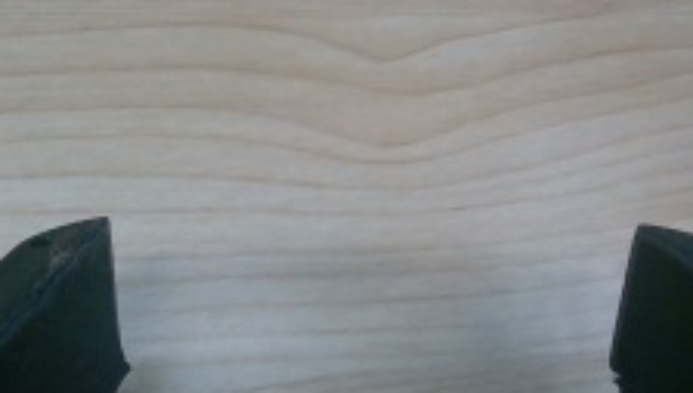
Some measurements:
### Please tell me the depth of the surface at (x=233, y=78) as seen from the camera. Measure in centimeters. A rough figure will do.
15 cm.

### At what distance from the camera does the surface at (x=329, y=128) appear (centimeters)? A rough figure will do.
14 cm.

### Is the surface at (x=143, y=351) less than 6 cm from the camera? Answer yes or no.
No.

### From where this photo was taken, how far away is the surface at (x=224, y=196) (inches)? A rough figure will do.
5 in.

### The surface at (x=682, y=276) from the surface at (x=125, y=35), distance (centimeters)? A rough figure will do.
12 cm.

